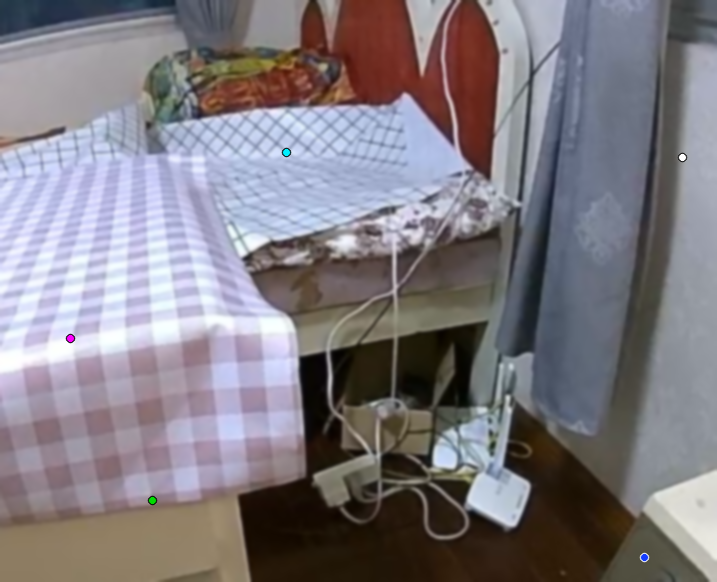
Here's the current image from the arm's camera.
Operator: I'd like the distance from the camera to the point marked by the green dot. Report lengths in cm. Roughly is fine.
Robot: 36
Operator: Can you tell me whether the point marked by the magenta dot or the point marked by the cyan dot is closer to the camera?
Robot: point marked by the magenta dot
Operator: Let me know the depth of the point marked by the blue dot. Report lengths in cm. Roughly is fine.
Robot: 65
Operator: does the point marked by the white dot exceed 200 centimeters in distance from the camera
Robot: no
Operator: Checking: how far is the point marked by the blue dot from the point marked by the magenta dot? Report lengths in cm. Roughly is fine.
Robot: 63
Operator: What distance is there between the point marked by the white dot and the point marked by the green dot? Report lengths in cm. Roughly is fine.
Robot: 93
